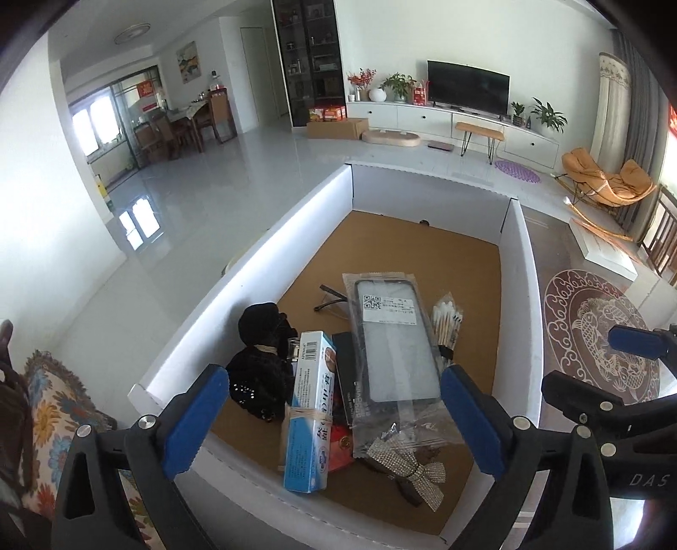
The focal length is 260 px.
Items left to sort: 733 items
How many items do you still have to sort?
I still have 733 items left to sort.

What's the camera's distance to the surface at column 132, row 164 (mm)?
3250 mm.

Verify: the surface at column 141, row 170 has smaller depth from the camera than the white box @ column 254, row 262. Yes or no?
No.

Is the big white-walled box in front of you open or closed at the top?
It is open at the top.

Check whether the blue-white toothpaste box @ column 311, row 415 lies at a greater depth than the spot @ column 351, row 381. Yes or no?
No.

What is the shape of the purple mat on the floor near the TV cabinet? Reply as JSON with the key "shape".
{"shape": "oval"}

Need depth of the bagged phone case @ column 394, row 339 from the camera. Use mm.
221 mm.

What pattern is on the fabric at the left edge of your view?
Colourful floral print

